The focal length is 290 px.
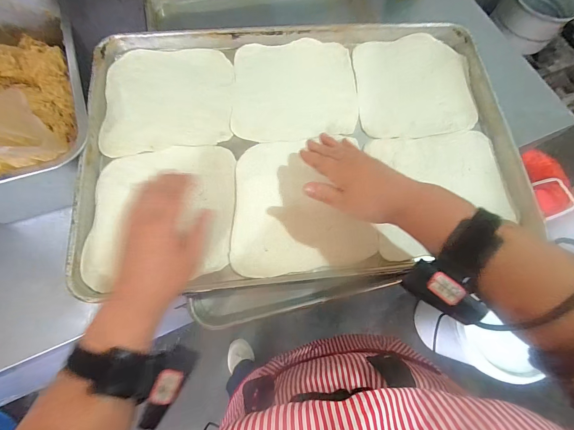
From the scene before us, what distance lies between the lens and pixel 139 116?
1.438 ft

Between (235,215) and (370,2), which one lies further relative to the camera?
(370,2)

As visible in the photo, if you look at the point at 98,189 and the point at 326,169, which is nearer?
the point at 326,169

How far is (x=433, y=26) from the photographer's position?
0.49 m

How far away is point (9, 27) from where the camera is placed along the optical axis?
513 mm

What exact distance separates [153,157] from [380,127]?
13.32 inches

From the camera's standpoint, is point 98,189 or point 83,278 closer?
point 83,278

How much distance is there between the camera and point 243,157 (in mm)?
423

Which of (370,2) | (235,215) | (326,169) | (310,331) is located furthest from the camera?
(310,331)

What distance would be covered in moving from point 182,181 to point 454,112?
0.42 meters

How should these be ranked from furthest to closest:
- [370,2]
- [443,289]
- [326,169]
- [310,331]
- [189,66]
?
[310,331] → [370,2] → [189,66] → [326,169] → [443,289]

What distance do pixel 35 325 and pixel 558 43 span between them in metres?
1.99

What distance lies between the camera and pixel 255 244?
38.5 centimetres

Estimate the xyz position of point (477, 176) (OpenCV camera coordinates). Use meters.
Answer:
(0.274, -0.056, 0.423)

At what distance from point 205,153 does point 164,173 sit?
99 mm

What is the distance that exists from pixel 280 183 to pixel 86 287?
27.4 cm

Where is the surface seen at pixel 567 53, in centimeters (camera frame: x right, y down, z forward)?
(112.9, -65.0, 117.9)

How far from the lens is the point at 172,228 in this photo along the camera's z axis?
0.29 metres

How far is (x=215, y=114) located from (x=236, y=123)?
35mm

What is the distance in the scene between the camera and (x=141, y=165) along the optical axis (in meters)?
0.40

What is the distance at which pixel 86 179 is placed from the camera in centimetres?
38.7

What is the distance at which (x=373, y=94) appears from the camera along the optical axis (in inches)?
18.50

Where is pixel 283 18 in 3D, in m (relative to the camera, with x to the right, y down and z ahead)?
(-0.007, -0.413, 0.615)
